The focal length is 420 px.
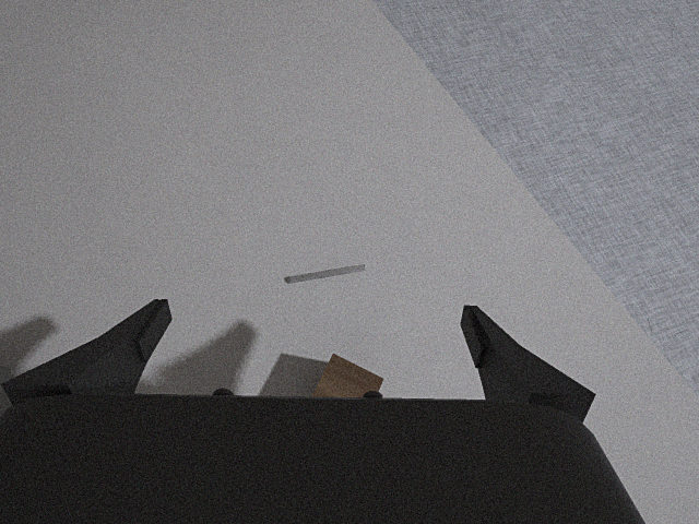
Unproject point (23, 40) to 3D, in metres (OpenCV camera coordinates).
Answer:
(-0.243, -0.165, 0.312)

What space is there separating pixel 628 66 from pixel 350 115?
0.25m

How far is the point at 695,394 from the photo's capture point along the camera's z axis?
0.26 meters

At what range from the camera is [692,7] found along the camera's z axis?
40.1 cm

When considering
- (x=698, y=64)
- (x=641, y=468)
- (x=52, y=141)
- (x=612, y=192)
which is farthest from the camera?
(x=698, y=64)

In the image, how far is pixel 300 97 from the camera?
0.32 metres

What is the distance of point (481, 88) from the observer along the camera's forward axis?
33.6cm

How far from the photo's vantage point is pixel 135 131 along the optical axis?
291 mm

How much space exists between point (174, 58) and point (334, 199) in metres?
0.17

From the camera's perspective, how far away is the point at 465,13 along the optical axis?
0.37 meters

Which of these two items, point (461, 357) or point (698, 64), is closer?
point (461, 357)

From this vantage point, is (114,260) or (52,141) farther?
(52,141)

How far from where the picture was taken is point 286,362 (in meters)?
0.24

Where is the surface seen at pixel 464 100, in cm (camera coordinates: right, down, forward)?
(9.1, -12.7, 33.0)

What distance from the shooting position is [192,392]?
231mm

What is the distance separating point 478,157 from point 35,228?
0.983ft

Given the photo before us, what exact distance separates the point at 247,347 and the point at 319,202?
10.6 centimetres
